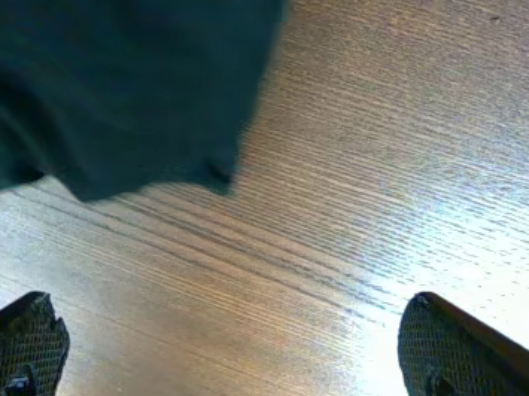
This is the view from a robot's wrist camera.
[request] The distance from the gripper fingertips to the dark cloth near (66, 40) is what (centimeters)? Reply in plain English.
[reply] The distance from the fingertips to the dark cloth near (66, 40) is 16.6 centimeters.
